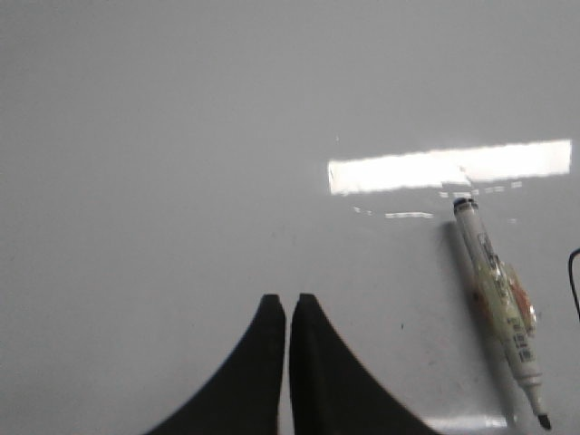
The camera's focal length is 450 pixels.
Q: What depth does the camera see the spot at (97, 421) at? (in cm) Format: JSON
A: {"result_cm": 25.8}
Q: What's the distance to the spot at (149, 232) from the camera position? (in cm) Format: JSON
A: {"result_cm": 30.8}
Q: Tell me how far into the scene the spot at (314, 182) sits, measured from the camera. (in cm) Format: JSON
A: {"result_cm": 32.2}
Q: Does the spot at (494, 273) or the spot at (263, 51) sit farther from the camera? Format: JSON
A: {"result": "spot at (263, 51)"}
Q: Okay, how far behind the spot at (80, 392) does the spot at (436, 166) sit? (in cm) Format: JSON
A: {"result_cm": 5.8}
